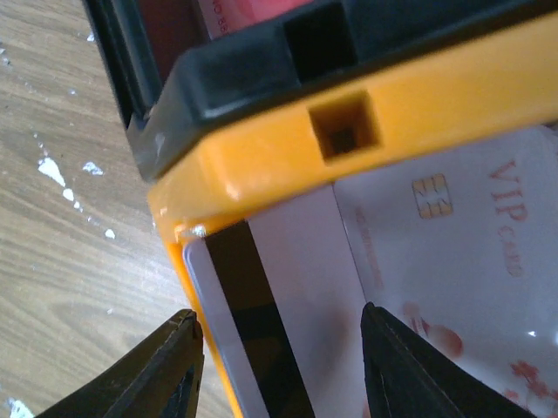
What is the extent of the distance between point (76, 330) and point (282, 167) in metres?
0.153

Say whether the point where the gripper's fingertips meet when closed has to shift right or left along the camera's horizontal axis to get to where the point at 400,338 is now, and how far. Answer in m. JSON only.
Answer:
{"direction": "right", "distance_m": 0.025}

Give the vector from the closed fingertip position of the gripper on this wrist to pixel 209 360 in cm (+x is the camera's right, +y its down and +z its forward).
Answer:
(-2.9, 2.9, 4.3)

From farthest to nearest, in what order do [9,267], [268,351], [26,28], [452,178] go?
[9,267] → [26,28] → [452,178] → [268,351]

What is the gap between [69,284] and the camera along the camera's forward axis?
14.5 centimetres

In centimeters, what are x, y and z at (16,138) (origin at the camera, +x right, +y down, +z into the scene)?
(-10.7, -2.9, 13.7)

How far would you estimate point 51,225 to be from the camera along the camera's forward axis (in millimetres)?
141

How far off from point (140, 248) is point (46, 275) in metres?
0.049

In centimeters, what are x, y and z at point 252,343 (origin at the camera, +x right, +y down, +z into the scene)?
(-0.6, 3.1, 7.9)

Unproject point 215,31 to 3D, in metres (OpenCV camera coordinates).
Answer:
(-0.021, -0.057, 0.108)

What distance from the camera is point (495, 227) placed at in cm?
10.1

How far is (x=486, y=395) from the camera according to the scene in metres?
0.052

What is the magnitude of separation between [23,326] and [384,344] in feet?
0.532

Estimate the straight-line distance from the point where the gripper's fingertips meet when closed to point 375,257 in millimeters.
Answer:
38

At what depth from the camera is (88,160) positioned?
0.133 m

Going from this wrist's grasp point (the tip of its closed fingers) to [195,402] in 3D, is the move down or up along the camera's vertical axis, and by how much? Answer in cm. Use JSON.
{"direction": "down", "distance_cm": 1.7}

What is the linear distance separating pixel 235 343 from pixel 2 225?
0.434 feet

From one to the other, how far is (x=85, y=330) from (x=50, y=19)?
0.126m

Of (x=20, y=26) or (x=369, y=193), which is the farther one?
(x=20, y=26)

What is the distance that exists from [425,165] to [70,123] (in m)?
0.131

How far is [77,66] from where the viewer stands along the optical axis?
0.417ft

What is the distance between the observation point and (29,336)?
15.4cm

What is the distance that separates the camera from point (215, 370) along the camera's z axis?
13.9cm

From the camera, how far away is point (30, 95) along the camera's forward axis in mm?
133

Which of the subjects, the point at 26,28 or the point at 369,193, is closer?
the point at 369,193

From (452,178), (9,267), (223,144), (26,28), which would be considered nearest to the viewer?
(223,144)
